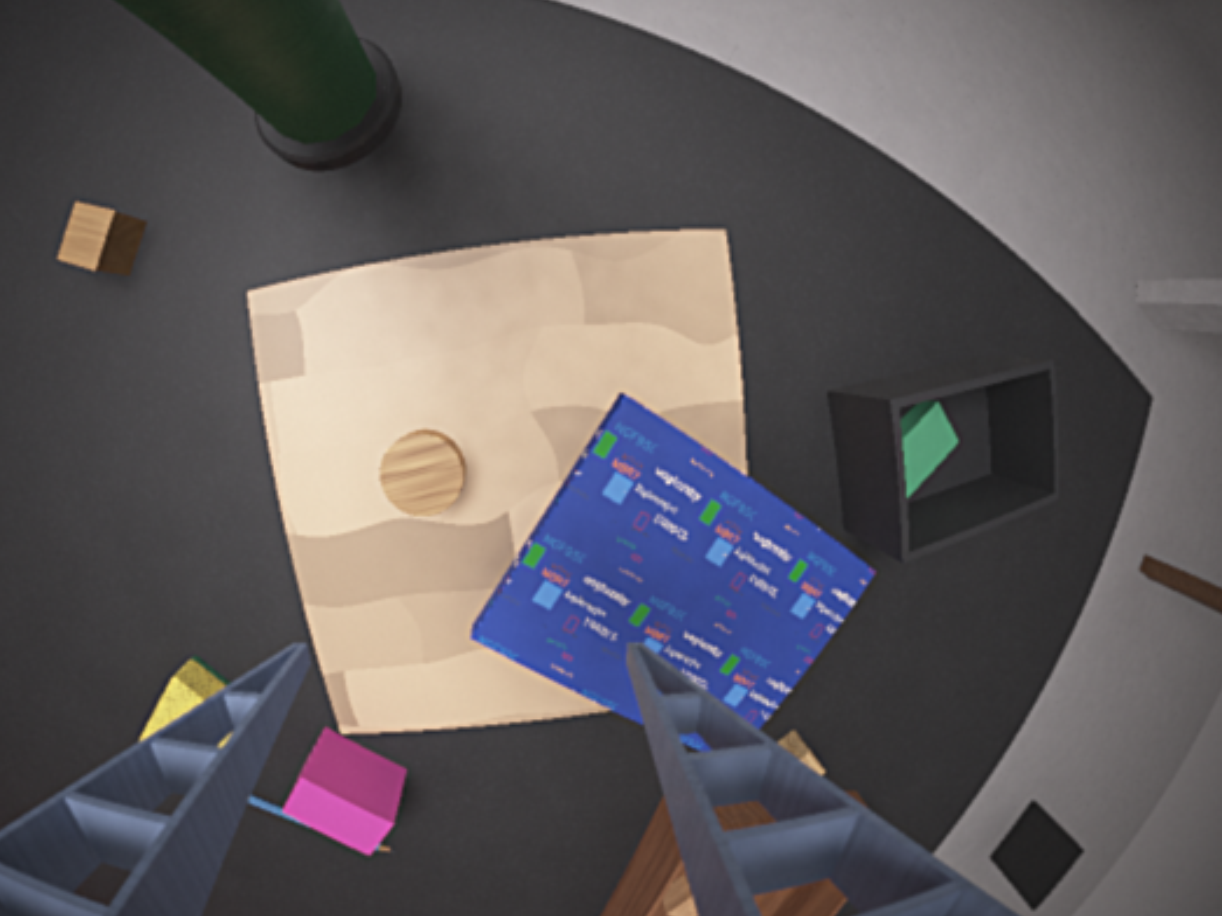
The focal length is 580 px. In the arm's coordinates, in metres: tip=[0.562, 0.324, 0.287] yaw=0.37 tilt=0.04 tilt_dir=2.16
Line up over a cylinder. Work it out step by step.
Cylinder: pixel (424, 473)
Where the gripper would land: (498, 458)
Gap right in the picture ≈ -0.041 m
Gap up in the picture ≈ -0.004 m
Picture right, in the arm's axes = (cos(yaw), sin(yaw)) = (cos(0.37), sin(0.37)) = (0.932, 0.362)
Picture up, in the arm's axes = (-sin(yaw), cos(yaw)) = (-0.362, 0.932)
Move = gap right * picture right + gap up * picture up = -0.041 * (0.932, 0.362) + (-0.004) * (-0.362, 0.932) = (-0.037, -0.019) m
New position = tip + move = (0.562, 0.324) + (-0.037, -0.019) = (0.525, 0.305) m
Length of the move = sqrt((-0.037)^2 + (-0.019)^2) = 0.042 m
Lined up already (within 0.02 m)? 0.042 >= 0.02, so no
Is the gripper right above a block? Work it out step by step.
Block: pixel (346, 793)
Where the gripper would land: (498, 458)
Gap right in the picture ≈ -0.106 m
Gap up in the picture ≈ -0.211 m
Picture right, in the arm's axes = (cos(yaw), sin(yaw)) = (cos(0.37), sin(0.37)) = (0.932, 0.362)
Picture up, in the arm's axes = (-sin(yaw), cos(yaw)) = (-0.362, 0.932)
Move = gap right * picture right + gap up * picture up = -0.106 * (0.932, 0.362) + (-0.211) * (-0.362, 0.932) = (-0.022, -0.235) m
New position = tip + move = (0.562, 0.324) + (-0.022, -0.235) = (0.540, 0.089) m
Length of the move = sqrt((-0.022)^2 + (-0.235)^2) = 0.236 m
Lined up (within 0.02 m)? 0.236 >= 0.02, so no
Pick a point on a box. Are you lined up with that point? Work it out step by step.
Box: pixel (669, 576)
Where the gripper would land: (498, 458)
Gap right in the picture ≈ 0.101 m
Gap up in the picture ≈ -0.068 m
Picture right, in the arm's axes = (cos(yaw), sin(yaw)) = (cos(0.37), sin(0.37)) = (0.932, 0.362)
Picture up, in the arm's axes = (-sin(yaw), cos(yaw)) = (-0.362, 0.932)
Move = gap right * picture right + gap up * picture up = 0.101 * (0.932, 0.362) + (-0.068) * (-0.362, 0.932) = (0.119, -0.027) m
New position = tip + move = (0.562, 0.324) + (0.119, -0.027) = (0.681, 0.297) m
Length of the move = sqrt(0.119^2 + (-0.027)^2) = 0.122 m
Lined up (within 0.02 m)? 0.122 >= 0.02, so no
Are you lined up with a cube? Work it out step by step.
Cube: pixel (101, 239)
Where the gripper would land: (498, 458)
Gap right in the picture ≈ -0.244 m
Gap up in the picture ≈ 0.153 m
Picture right, in the arm's axes = (cos(yaw), sin(yaw)) = (cos(0.37), sin(0.37)) = (0.932, 0.362)
Picture up, in the arm's axes = (-sin(yaw), cos(yaw)) = (-0.362, 0.932)
Move = gap right * picture right + gap up * picture up = -0.244 * (0.932, 0.362) + 0.153 * (-0.362, 0.932) = (-0.283, 0.054) m
New position = tip + move = (0.562, 0.324) + (-0.283, 0.054) = (0.279, 0.378) m
Length of the move = sqrt((-0.283)^2 + 0.054^2) = 0.288 m
Lined up (within 0.02 m)? 0.288 >= 0.02, so no
